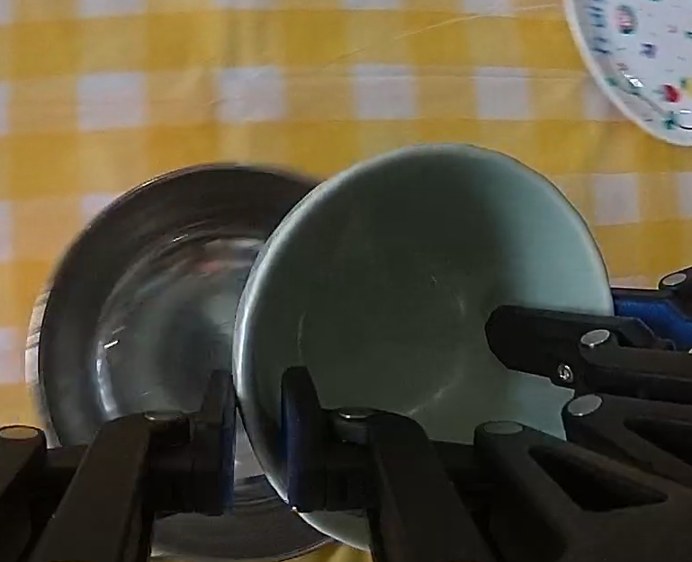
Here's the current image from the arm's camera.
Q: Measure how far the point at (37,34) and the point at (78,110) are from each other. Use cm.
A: Roughly 4.4 cm.
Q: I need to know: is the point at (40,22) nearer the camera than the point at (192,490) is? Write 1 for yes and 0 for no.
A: 0
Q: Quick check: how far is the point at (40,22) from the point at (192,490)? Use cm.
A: I get 25.7 cm.
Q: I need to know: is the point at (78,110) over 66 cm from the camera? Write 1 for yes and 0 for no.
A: 0
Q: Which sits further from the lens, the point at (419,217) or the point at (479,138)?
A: That's the point at (479,138).
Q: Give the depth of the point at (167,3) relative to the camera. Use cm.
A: Estimated at 28.7 cm.
